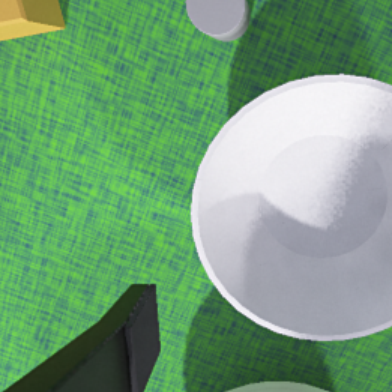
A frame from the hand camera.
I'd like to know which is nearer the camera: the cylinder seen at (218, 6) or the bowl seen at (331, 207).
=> The cylinder.
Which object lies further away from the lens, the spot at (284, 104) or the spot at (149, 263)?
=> The spot at (149, 263), it's more distant.
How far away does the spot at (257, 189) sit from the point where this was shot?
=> It's roughly 23.1 centimetres from the lens.
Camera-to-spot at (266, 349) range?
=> 26.3 centimetres or so.
